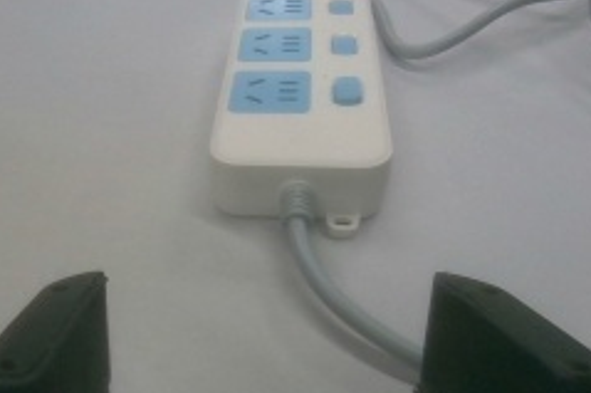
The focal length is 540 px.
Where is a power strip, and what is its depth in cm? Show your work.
Position in the image: (302, 92)
Endpoints: (224, 86), (386, 118)
Span in pixels = √((386 − 224)² + (118 − 86)²) = 165 px
True span ≈ 7.1 cm
Depth = focal length × true span / span in pixels = 540 × 7.1 / 165 = 23.2 cm
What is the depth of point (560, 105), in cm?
26.3
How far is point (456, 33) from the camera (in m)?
0.28
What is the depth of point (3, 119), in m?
0.28
